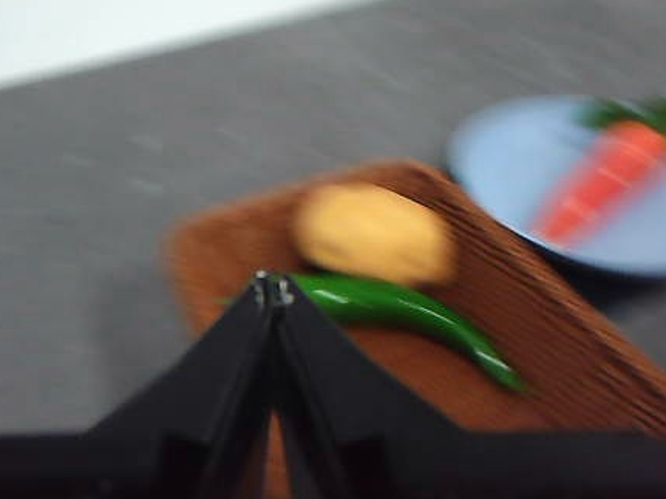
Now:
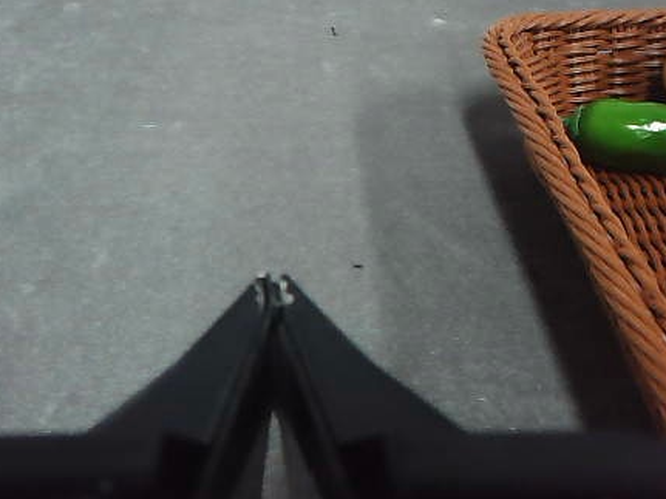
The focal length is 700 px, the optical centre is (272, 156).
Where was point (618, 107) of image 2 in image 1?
hidden
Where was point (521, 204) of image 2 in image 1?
hidden
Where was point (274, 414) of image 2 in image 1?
on the gripper
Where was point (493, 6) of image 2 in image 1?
[187, 160]
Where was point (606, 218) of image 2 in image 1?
hidden
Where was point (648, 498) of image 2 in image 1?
on the gripper
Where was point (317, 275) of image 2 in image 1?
hidden
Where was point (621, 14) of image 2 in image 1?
[260, 199]
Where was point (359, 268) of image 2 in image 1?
hidden
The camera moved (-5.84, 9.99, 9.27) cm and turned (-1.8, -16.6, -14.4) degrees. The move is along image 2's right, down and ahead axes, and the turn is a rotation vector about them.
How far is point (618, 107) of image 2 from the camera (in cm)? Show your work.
In image 1: hidden, so can't triangulate
Estimated depth: about 33.0 cm
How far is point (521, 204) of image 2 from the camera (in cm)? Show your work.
In image 1: hidden, so can't triangulate
Estimated depth: about 33.3 cm
